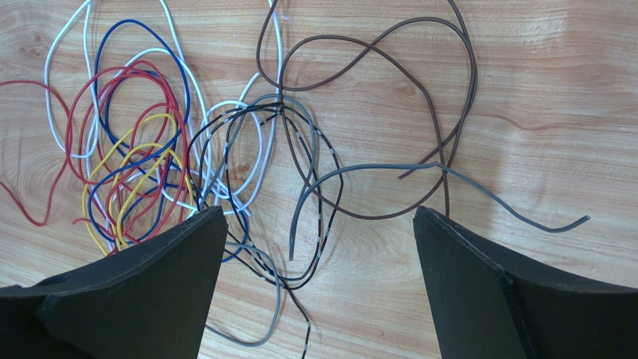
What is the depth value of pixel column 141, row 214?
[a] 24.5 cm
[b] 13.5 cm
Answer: [a] 24.5 cm
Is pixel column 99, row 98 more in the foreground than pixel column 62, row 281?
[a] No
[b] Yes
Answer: [a] No
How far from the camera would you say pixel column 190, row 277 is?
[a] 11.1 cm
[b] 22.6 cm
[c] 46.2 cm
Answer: [a] 11.1 cm
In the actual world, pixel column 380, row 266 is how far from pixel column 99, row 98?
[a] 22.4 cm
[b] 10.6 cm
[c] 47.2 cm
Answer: [a] 22.4 cm
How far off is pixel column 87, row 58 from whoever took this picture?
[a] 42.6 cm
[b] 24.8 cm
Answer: [b] 24.8 cm
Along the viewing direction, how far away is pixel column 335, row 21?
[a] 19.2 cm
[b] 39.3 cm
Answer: [a] 19.2 cm
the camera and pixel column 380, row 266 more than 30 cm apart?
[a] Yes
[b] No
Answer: [b] No
